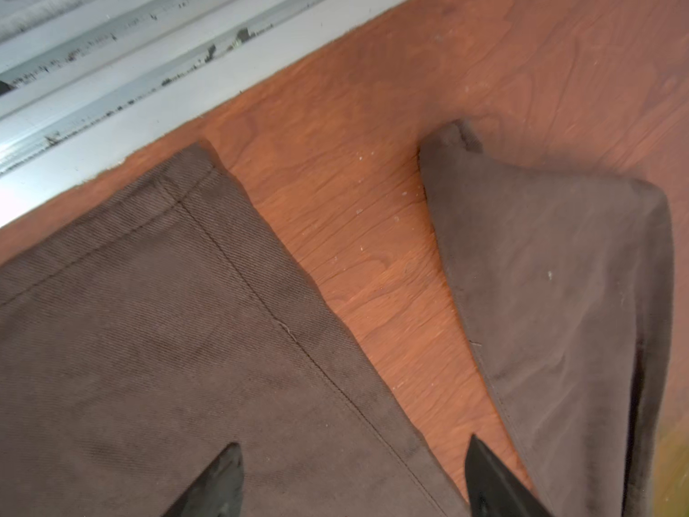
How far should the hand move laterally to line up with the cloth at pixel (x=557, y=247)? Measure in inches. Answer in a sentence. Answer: The left-right offset of the cloth at pixel (x=557, y=247) with respect to the end effector is 6.8 inches right.
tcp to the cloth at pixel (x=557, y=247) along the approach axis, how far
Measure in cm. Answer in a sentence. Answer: Counting only the direction the gripper points, the cloth at pixel (x=557, y=247) is ahead of the jaw tips by 17.7 centimeters.
